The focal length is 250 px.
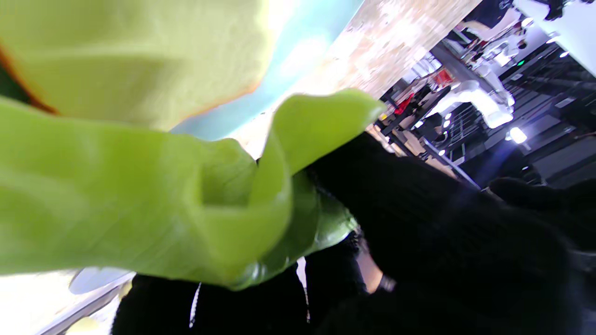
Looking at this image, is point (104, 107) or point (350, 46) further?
point (350, 46)

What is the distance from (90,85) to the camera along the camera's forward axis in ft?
0.253

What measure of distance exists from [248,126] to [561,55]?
214.14 inches

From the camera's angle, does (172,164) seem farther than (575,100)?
No

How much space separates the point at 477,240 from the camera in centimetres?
4.6

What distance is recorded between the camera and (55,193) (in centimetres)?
5.4

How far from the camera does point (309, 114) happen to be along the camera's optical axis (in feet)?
0.252

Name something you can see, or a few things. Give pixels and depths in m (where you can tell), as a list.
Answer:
- lettuce [140, 200]: 0.062 m
- bread [140, 51]

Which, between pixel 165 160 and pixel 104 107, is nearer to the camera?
pixel 165 160

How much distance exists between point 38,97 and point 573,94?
5.612 metres

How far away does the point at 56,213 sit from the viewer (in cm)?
5.4

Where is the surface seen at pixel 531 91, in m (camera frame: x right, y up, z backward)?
(3.916, 1.196, -4.009)

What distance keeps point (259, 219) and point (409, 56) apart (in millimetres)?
579

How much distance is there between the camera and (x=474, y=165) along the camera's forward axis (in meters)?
3.920

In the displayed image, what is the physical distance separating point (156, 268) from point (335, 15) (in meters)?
0.155

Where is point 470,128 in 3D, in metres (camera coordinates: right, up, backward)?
(2.878, 0.593, -3.943)

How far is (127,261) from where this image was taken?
64 millimetres

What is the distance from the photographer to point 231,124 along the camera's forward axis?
16.8 cm
